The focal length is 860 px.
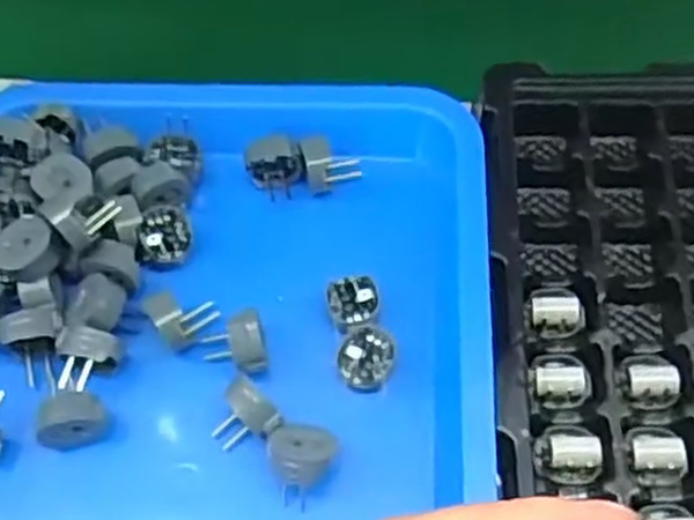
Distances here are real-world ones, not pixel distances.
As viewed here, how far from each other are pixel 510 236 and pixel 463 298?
1.57 inches

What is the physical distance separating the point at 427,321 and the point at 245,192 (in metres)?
0.116

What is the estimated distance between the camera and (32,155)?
41.7cm

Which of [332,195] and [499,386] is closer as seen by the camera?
[499,386]

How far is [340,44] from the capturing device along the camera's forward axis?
904 mm

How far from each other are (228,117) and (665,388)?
250 mm

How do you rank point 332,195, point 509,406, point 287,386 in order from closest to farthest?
point 509,406
point 287,386
point 332,195

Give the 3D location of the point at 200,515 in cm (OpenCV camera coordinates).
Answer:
(-6.6, 11.6, 39.2)

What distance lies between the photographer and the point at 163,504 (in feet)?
1.297

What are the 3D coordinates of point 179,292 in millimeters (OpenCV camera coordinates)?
(-80, 16, 415)

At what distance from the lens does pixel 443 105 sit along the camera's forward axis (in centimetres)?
43.1

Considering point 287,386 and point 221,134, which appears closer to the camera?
point 287,386

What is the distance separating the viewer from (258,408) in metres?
0.366

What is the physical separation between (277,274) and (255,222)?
3.2 centimetres

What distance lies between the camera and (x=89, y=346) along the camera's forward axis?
38.6cm

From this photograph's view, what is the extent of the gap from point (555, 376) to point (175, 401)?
0.564 feet

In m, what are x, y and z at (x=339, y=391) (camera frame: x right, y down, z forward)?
(-0.003, 0.059, 0.388)

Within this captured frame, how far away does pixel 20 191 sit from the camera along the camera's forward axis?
1.358 ft

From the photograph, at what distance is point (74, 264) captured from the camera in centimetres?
40.9

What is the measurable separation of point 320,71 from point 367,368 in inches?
23.07

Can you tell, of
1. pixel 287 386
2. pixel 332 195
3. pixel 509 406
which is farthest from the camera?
pixel 332 195

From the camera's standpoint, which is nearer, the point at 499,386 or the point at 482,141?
the point at 499,386

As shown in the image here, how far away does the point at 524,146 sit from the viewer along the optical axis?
0.439 metres
